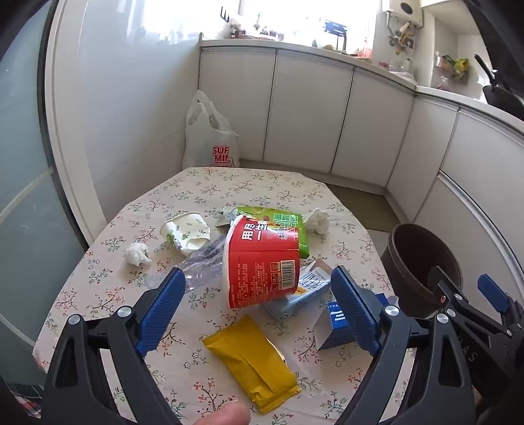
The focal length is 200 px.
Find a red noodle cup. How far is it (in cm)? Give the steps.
Position in the image: (261, 264)
Edge pixels: (222, 261), (299, 261)
Size in the image = 299 - 222 = 77 px
Physical size ~ 8.6 cm
Depth = focal length * physical size / size in the image = 200 * 8.6 / 77 = 22.3 cm
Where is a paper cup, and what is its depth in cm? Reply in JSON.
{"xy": [188, 230], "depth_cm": 34.9}
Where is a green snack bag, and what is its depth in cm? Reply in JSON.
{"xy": [281, 217], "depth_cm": 38.7}
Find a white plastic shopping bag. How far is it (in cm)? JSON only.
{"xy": [210, 136], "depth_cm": 86.6}
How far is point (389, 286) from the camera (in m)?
0.316
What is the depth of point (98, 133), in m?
0.389
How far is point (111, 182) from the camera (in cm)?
49.4
